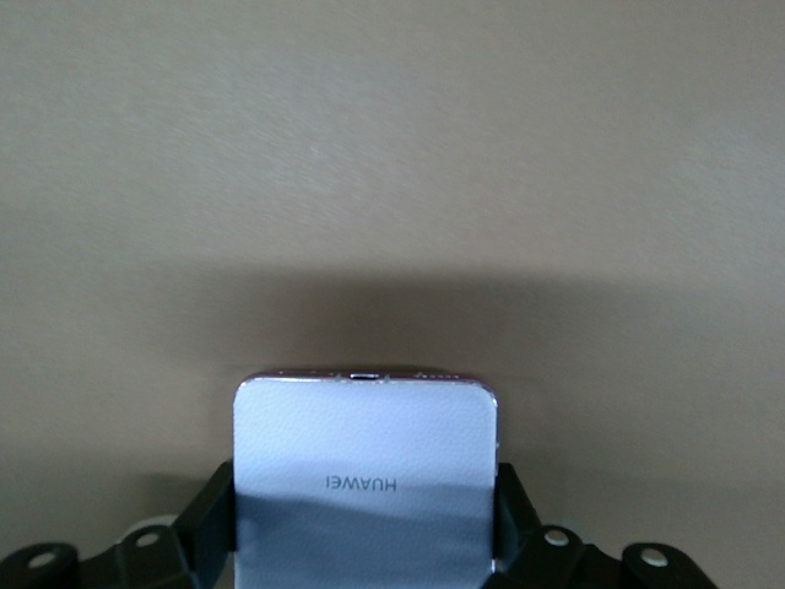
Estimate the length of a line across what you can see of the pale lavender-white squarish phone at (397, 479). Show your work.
Physical size ≈ 7.0 cm
Edges: (234, 479), (493, 479)
Size in pixels = 493 − 234 = 259 px
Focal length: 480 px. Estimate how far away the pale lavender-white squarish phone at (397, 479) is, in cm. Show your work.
Distance from the camera = focal length × physical size / size in pixels = 480 × 7.0 / 259 = 13.0 cm
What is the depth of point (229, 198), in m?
0.138
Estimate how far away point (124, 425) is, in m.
0.147
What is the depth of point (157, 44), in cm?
13.0
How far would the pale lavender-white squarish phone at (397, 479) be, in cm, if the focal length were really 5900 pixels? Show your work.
Distance from the camera = focal length × physical size / size in pixels = 5900 × 7.0 / 259 = 159.5 cm
